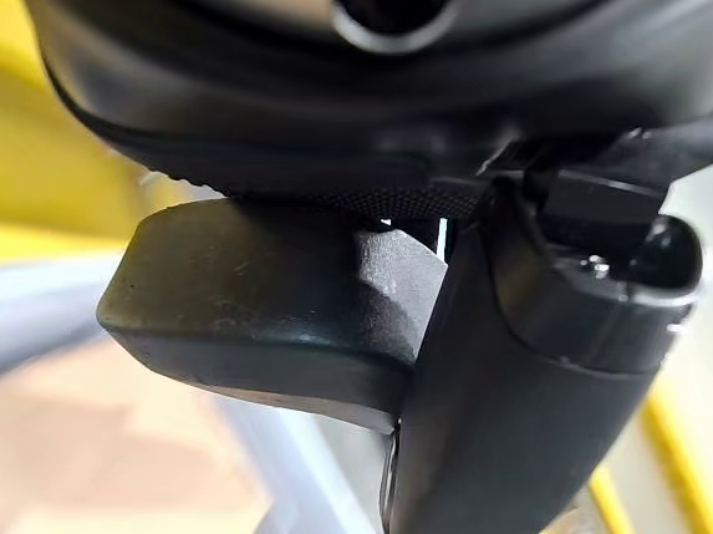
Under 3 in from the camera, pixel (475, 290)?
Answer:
yes
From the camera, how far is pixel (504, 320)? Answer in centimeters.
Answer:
5.5 cm
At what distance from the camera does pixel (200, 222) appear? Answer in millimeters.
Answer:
105 mm
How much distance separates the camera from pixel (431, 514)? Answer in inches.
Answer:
3.1 in
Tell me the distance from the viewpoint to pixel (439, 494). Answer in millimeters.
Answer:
75 mm
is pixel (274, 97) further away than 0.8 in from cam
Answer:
yes
